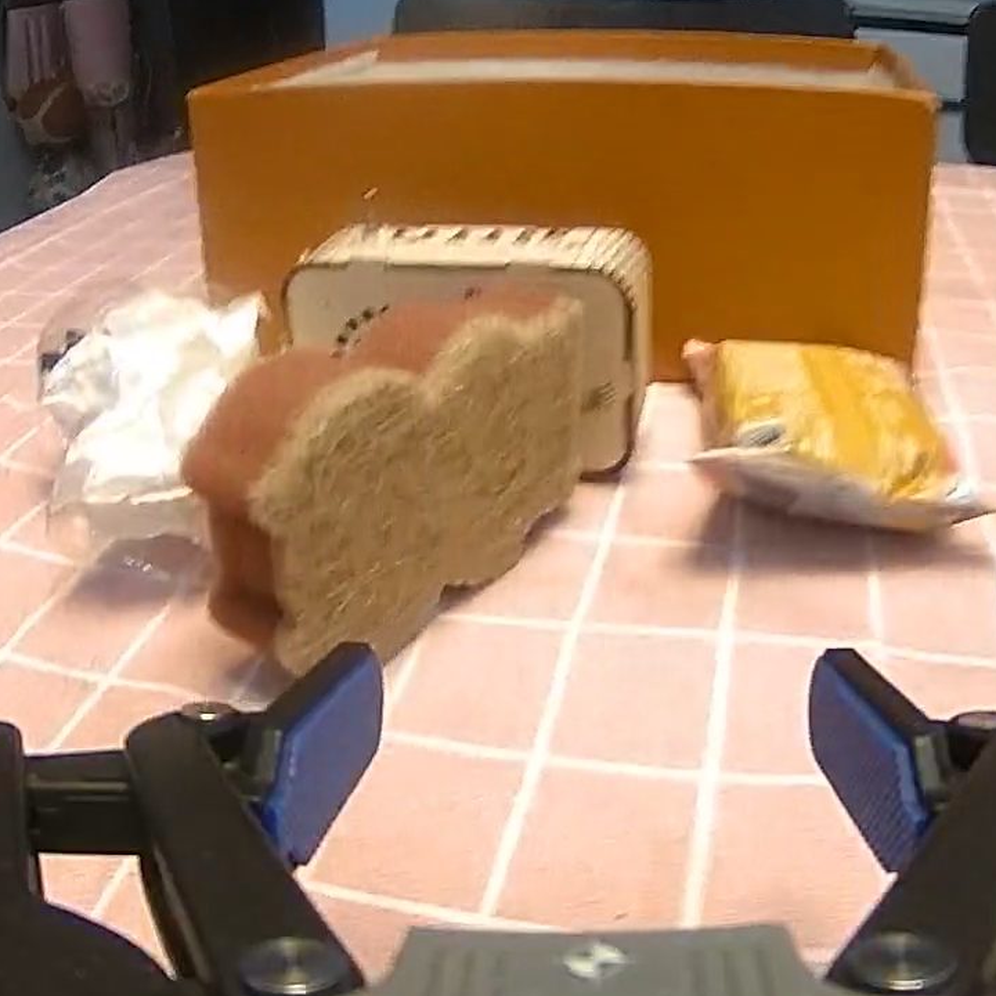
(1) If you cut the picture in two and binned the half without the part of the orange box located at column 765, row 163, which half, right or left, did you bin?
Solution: left
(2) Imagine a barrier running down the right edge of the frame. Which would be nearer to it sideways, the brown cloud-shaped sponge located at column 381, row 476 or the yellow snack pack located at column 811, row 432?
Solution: the yellow snack pack
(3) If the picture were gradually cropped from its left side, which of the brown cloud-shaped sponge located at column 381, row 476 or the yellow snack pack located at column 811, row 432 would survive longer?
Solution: the yellow snack pack
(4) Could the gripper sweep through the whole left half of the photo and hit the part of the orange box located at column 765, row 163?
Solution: no
